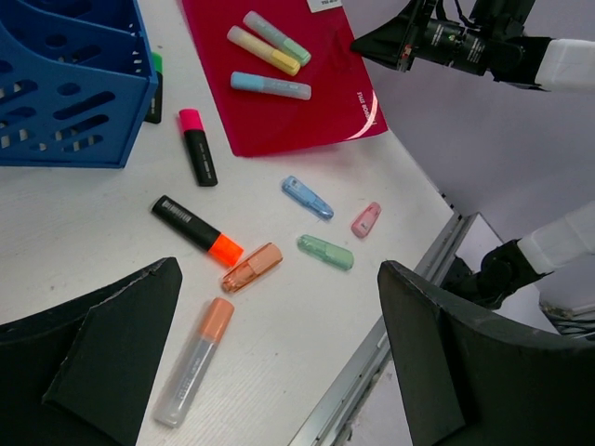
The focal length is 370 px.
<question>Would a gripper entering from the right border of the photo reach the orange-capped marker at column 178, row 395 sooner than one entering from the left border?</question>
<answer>no</answer>
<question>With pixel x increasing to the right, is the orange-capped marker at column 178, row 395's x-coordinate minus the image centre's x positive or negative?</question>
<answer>negative</answer>
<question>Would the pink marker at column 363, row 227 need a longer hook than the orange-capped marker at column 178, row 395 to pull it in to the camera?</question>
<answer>yes</answer>
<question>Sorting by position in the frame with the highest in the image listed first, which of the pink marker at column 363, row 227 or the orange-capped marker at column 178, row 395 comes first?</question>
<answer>the pink marker</answer>
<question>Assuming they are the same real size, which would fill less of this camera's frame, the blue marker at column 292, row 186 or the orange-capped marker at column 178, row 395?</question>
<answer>the blue marker</answer>
